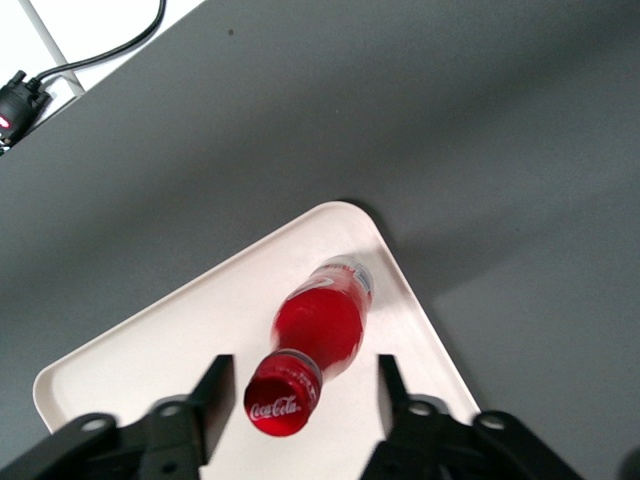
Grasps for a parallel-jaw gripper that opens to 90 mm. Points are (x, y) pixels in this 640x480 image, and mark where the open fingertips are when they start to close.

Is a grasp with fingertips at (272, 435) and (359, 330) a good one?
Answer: Yes

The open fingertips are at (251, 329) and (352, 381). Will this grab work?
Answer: Yes

